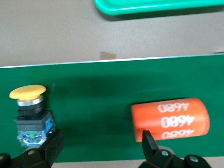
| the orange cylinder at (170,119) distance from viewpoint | 15.6 centimetres. |
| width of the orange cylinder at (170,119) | 4.6 centimetres. |
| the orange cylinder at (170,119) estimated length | 8.7 centimetres. |
